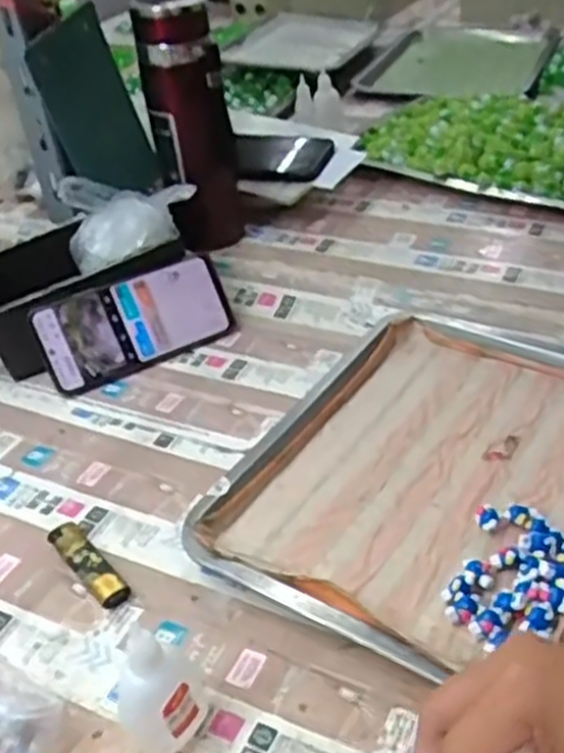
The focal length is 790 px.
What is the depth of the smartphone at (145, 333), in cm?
71.2
